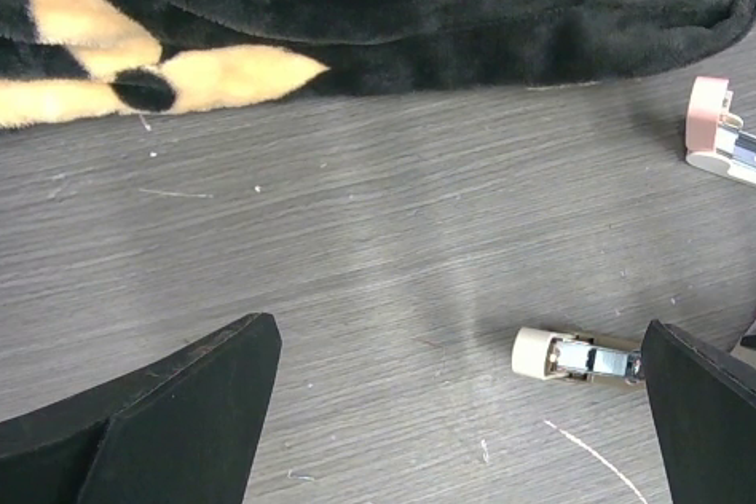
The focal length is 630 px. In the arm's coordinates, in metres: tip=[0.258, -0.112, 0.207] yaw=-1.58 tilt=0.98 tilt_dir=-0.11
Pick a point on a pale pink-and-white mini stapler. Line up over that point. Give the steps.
Pale pink-and-white mini stapler: at (720, 147)
Going straight down, the gripper lands at: (408, 322)
Error right in the picture ≈ 0.170 m
Error up in the picture ≈ 0.099 m
Picture right, in the arm's axes = (cos(yaw), sin(yaw)) = (cos(-1.58), sin(-1.58)) = (-0.009, -1.000)
Picture up, in the arm's axes = (-sin(yaw), cos(yaw)) = (1.000, -0.009)
Move = error right * picture right + error up * picture up = 0.170 * (-0.009, -1.000) + 0.099 * (1.000, -0.009) = (0.097, -0.171) m
Goal = tip + move = (0.258, -0.112) + (0.097, -0.171) = (0.355, -0.283) m
Distance to move = sqrt(0.097^2 + (-0.171)^2) = 0.197 m
Lined up before the move (within 0.02 m)? 0.197 >= 0.02, so no
